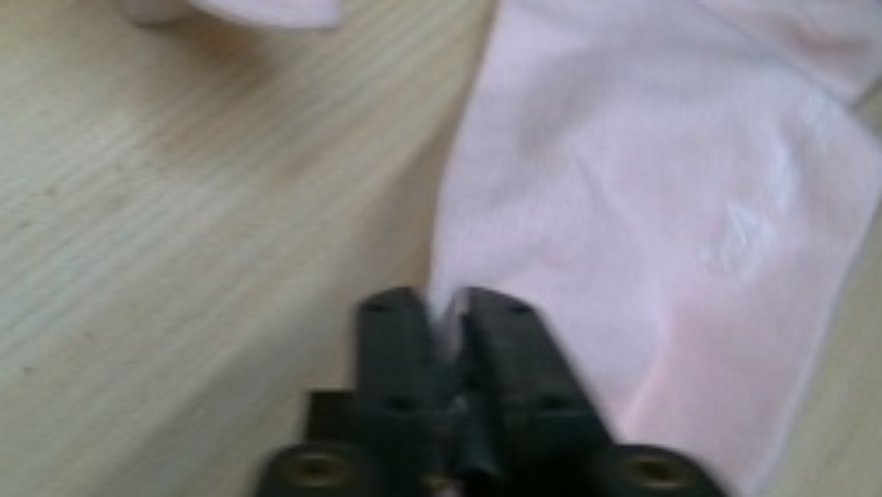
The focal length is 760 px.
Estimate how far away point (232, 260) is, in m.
0.12
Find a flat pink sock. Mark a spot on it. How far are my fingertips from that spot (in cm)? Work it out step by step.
Where the fingertips would meet: pixel (443, 358), depth ~ 11.2 cm
Flat pink sock: pixel (663, 211), depth ~ 12.7 cm
Forward = object depth - fingertip depth = 12.7 - 11.2 = 1.5 cm
Right of the fingertips ~ 3.8 cm
Down from the fingertips ~ -2.4 cm
Straight-line distance = sqrt(forward**2 + right**2 + down**2) = sqrt(1.5**2 + 3.8**2 + (-2.4)**2) = 4.7 cm
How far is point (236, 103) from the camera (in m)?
0.13
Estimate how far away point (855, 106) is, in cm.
17.8
